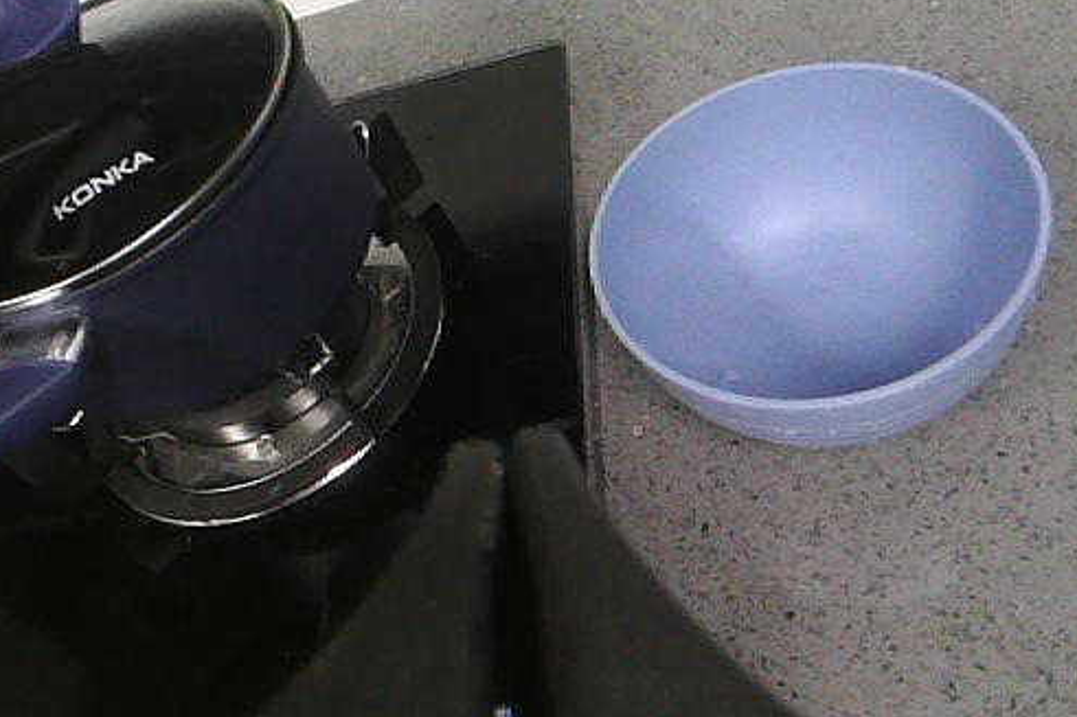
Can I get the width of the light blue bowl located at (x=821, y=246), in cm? 14.9 cm
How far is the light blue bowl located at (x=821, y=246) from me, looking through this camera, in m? 0.430 m
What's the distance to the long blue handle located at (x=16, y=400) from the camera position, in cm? 32.9 cm
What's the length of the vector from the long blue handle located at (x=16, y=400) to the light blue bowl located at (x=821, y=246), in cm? 29.6 cm
